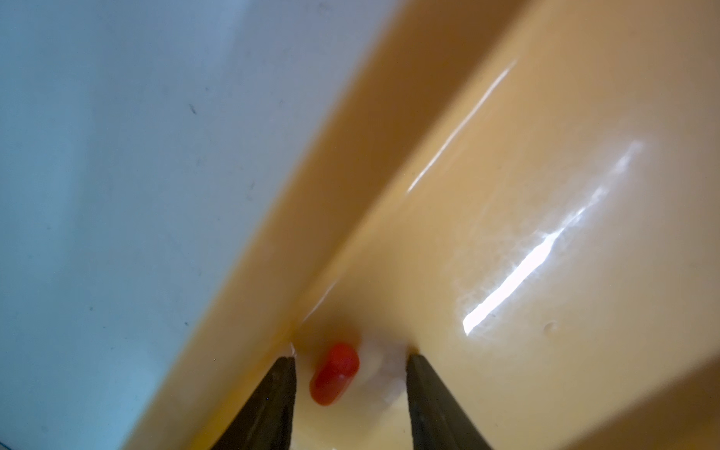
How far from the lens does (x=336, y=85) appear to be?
0.239 feet

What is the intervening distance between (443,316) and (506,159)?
51 mm

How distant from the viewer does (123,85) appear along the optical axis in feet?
0.260

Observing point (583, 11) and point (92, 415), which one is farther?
point (92, 415)

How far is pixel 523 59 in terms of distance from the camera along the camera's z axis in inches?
2.63

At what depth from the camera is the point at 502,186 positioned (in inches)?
3.02

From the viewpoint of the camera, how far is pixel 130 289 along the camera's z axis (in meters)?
0.103

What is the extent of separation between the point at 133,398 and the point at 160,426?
0.062 ft

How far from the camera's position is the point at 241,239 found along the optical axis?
0.091 m

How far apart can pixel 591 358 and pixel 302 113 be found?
0.119m

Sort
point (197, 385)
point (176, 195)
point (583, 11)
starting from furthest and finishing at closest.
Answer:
1. point (197, 385)
2. point (176, 195)
3. point (583, 11)

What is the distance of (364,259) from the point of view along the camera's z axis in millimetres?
88

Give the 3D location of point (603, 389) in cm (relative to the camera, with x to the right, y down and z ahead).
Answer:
(8.4, 5.3, 9.2)

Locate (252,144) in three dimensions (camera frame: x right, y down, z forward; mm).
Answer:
(-34, -24, 80)

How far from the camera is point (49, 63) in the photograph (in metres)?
0.080

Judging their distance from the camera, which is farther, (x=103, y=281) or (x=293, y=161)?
(x=103, y=281)

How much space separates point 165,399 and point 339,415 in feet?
0.272
